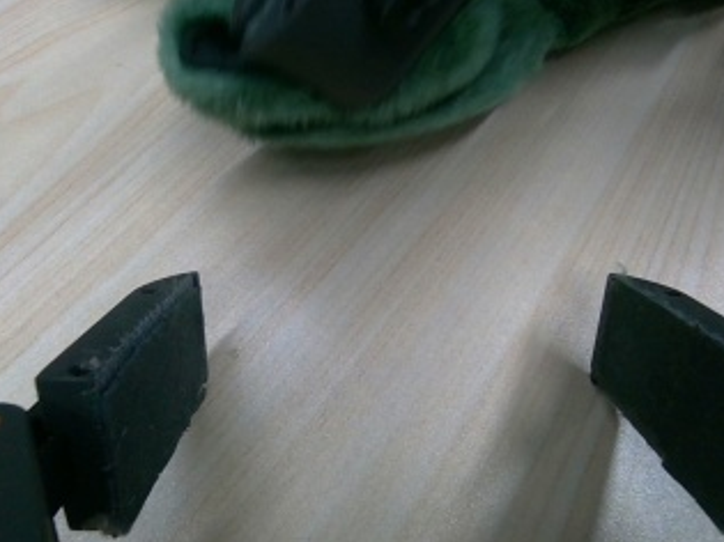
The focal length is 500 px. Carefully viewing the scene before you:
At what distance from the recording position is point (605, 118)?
13.8cm

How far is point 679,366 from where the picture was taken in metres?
0.074

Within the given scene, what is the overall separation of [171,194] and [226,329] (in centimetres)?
4.1

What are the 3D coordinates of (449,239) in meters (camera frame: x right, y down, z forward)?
(0.021, -0.007, 0.118)

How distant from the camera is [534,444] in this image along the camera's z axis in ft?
0.318

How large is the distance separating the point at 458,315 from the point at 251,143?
7.0 centimetres

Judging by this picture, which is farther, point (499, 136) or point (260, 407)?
point (499, 136)

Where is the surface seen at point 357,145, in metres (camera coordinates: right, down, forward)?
(-0.001, -0.033, 0.132)

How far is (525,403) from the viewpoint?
101mm

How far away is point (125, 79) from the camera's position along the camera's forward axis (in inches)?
5.64

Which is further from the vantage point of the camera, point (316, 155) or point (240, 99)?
point (316, 155)

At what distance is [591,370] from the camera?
0.334ft

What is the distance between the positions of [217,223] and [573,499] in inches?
3.77

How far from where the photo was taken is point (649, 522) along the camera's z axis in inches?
3.56

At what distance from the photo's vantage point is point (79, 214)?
121 millimetres

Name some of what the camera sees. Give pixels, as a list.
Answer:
- cloth (364,99)

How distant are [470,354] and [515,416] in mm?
15

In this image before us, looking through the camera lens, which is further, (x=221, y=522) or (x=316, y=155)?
(x=316, y=155)
